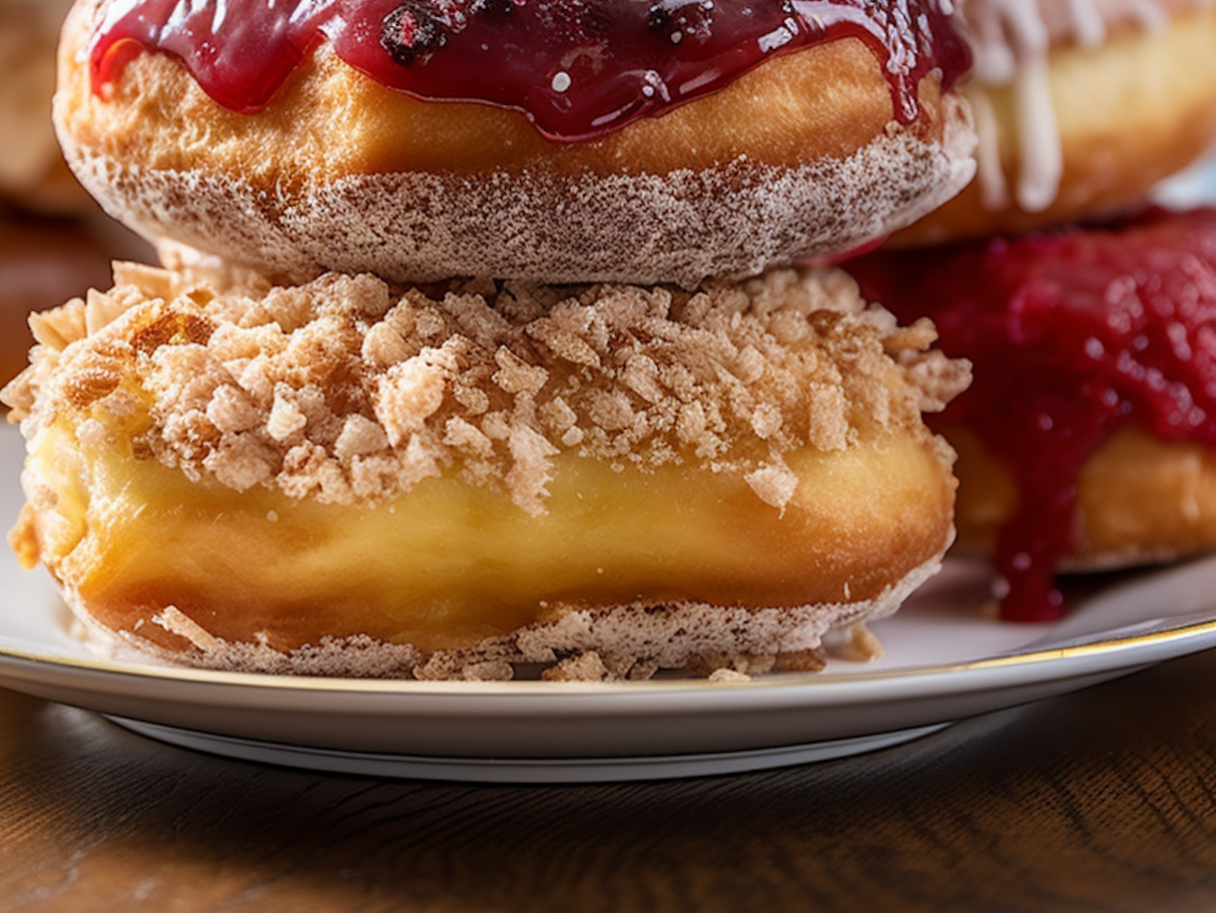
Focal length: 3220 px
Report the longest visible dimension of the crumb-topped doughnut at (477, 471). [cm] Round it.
roughly 9 centimeters
